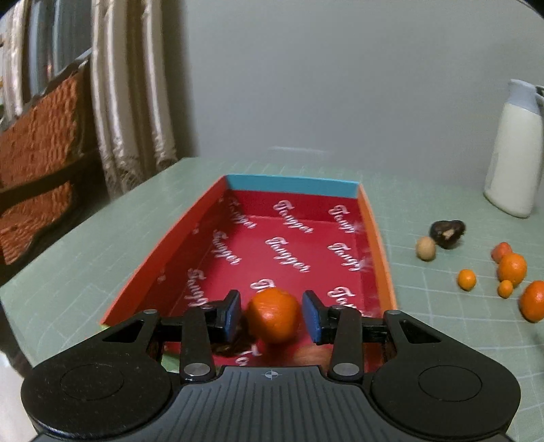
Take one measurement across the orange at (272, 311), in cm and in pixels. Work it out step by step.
True size ~ 3.9 cm
Opposite edges: (269, 287), (278, 344)
Size in the image = sqrt((278 - 269)**2 + (344 - 287)**2) = 58 px
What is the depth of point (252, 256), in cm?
26.2
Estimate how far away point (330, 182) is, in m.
0.29
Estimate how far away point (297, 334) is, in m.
0.18
